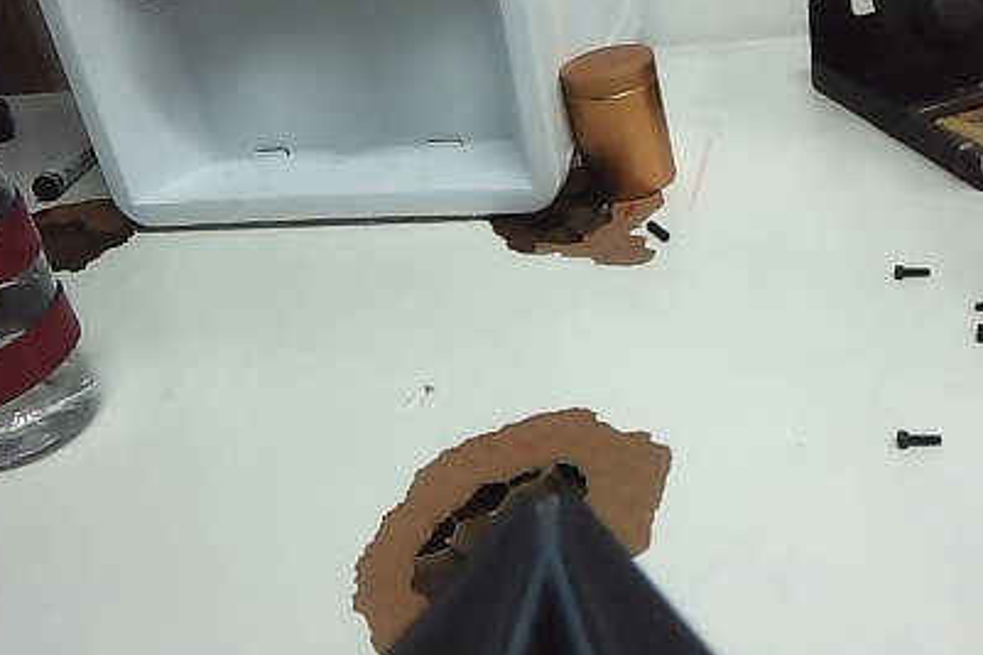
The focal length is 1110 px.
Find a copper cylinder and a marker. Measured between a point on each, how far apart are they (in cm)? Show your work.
Copper cylinder: pixel (614, 82), depth ≈ 53.4 cm
Marker: pixel (52, 182), depth ≈ 69.0 cm
Difference in the image plane ≈ 33.7 cm
Depth difference = 69.0 − 53.4 = 15.6 cm
Total distance = √(difference in the image plane² + depth difference²) = √(33.7² + 15.6²) = 37.1 cm
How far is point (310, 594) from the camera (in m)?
0.349
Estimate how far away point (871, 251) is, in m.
0.472
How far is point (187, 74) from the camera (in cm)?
60.8
